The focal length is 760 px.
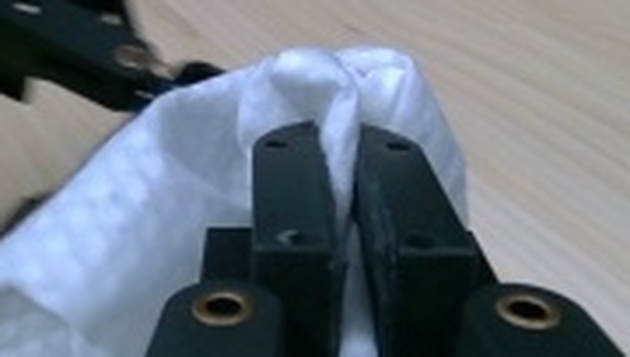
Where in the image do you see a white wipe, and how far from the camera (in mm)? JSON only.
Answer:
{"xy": [215, 183], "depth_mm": 118}

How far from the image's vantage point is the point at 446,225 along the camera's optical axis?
0.263 ft

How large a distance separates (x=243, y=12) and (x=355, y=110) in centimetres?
27.5

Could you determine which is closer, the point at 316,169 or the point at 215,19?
the point at 316,169

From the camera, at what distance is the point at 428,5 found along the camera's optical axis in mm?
360

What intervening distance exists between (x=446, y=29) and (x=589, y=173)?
0.334 ft

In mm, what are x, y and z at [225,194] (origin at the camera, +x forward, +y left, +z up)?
(115, 14, -2)

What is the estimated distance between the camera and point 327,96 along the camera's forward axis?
4.65 inches

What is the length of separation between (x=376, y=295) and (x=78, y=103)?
28.4 centimetres

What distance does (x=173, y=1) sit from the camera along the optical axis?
0.391 metres

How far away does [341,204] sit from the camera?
0.097 m

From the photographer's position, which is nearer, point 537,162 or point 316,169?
point 316,169

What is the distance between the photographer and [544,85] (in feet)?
1.023

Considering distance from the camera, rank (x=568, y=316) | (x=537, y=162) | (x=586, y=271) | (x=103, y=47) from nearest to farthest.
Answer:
(x=568, y=316) → (x=103, y=47) → (x=586, y=271) → (x=537, y=162)

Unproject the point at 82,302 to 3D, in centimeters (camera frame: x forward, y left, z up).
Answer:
(10.2, 3.2, -1.7)

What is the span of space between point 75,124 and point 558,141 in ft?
0.658

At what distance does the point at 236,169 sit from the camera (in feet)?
0.392

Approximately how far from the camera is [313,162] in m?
0.093
